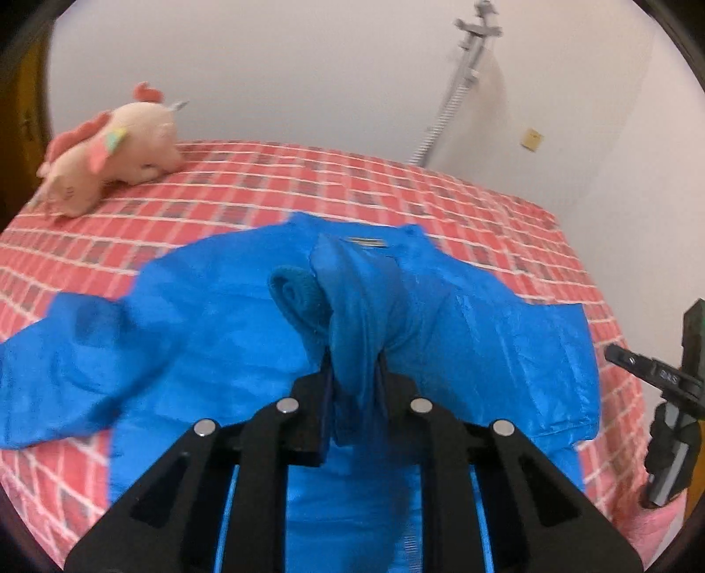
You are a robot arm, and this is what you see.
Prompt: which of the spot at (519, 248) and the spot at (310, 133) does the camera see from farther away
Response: the spot at (310, 133)

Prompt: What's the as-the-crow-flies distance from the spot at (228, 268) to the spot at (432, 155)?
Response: 93.8 cm

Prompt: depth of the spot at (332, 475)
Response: 15.5 cm

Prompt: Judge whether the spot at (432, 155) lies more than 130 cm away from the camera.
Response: no

